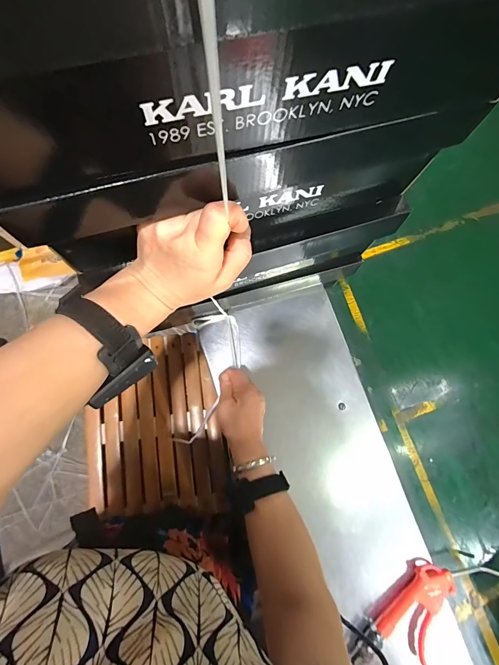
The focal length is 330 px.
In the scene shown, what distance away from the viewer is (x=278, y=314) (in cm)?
57.2

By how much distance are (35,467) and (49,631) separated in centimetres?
116.1

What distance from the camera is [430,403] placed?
57.8 cm

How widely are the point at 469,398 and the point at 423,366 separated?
0.318ft

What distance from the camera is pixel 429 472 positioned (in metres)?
0.559

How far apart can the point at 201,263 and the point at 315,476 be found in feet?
1.453

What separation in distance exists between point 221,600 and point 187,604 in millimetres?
30

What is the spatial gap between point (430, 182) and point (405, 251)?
7.47 inches

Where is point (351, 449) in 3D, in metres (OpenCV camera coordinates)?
(0.167, 0.192, 0.533)

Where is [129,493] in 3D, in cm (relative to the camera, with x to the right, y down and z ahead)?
(-23.8, 32.0, 64.7)

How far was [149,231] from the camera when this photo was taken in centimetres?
24.8

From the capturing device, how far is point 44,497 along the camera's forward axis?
3.616ft

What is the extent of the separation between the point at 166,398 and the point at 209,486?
198mm

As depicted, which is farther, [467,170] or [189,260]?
[467,170]

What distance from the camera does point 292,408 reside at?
0.558m

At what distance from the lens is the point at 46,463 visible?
113.6 cm

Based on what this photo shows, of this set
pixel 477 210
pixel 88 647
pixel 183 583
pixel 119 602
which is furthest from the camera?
pixel 477 210

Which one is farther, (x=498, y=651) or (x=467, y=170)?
(x=467, y=170)

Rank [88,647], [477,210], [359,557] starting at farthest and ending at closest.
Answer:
[477,210], [359,557], [88,647]

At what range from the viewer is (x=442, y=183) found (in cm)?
68.6

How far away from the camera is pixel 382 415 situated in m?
0.562

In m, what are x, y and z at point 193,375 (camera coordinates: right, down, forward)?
(-0.121, 0.092, 0.707)
